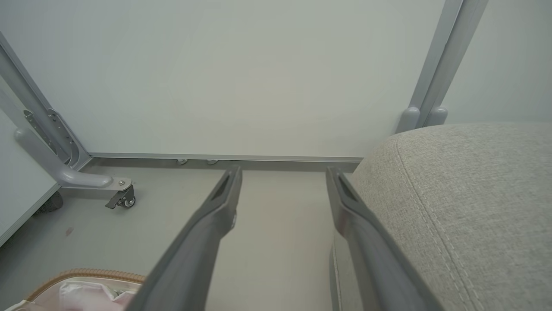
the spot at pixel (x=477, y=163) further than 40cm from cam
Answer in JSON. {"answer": false}
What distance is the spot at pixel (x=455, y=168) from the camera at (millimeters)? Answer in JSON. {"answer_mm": 189}
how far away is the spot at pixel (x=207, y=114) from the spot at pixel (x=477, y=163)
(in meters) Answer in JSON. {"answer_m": 0.522}
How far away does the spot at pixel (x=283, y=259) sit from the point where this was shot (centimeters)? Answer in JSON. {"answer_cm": 46.3}
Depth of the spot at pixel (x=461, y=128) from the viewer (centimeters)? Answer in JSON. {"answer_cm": 23.7}
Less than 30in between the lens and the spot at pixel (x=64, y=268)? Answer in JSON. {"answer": true}
